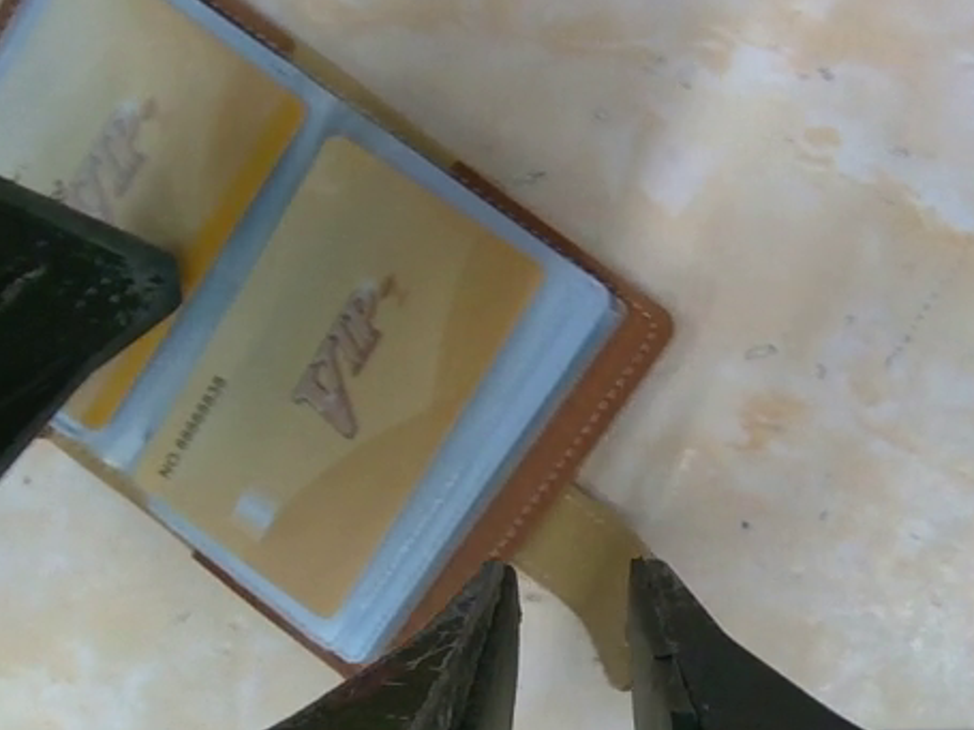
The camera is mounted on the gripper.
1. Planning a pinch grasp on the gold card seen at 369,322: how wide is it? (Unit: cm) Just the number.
5.3
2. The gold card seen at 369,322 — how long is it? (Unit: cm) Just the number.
8.6
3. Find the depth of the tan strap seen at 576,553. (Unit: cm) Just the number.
20.1
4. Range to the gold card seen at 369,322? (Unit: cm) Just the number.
18.8
